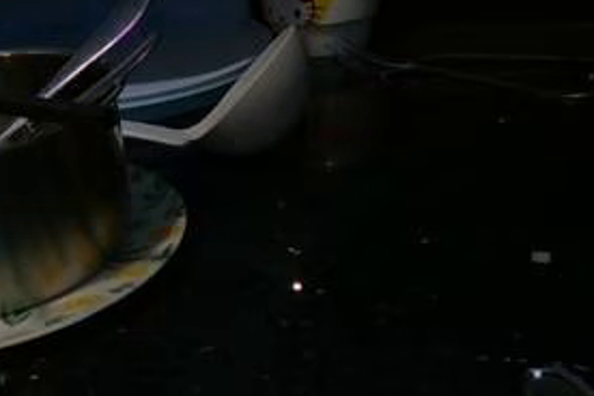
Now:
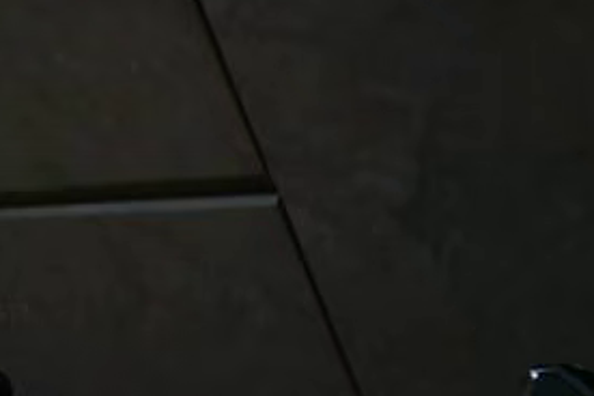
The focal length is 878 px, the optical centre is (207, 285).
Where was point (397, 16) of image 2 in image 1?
out of view
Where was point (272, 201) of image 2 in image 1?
out of view
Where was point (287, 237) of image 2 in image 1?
out of view
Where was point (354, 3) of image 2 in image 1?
out of view
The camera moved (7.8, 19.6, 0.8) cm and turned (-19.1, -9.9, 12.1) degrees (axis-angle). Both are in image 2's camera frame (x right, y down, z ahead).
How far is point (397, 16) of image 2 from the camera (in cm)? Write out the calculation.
In image 1: out of view, so can't triangulate
Estimated depth: about 31.2 cm
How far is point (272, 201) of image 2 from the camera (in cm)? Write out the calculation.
In image 1: out of view, so can't triangulate
Estimated depth: about 41.5 cm
